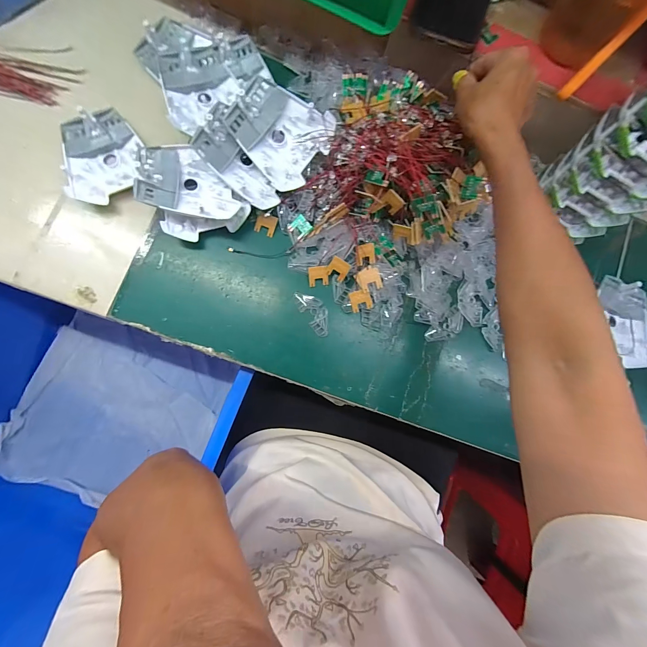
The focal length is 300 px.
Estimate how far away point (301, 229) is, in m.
0.377
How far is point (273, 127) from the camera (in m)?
0.334
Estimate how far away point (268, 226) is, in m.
0.379
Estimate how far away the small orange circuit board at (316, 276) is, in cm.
38.2
